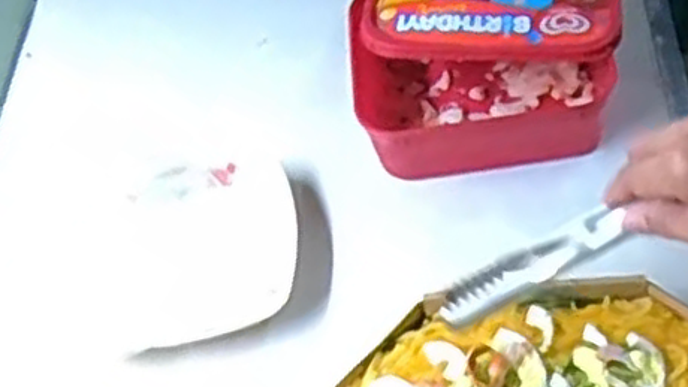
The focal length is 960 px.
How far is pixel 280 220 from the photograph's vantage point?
713mm

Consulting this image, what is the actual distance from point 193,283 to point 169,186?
0.319ft

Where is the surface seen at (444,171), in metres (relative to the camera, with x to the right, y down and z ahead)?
(0.077, -0.017, 0.730)

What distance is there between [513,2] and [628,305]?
25.6cm

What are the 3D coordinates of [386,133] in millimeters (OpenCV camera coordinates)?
(32, -43, 698)

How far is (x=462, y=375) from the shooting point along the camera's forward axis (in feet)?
1.968

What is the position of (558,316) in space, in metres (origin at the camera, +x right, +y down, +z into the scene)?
(0.142, 0.081, 0.624)

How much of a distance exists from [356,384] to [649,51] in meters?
0.360

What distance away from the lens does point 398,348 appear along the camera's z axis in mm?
632

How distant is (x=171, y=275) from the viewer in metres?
0.723

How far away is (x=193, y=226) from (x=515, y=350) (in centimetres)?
26.9

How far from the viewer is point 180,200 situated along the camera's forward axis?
0.764 m

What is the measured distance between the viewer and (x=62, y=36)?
0.920 m

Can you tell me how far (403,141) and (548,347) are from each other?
186 millimetres

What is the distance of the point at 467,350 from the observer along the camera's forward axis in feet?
2.030

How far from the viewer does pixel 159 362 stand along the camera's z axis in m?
0.681

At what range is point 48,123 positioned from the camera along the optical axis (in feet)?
2.895

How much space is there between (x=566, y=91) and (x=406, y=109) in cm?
12.9
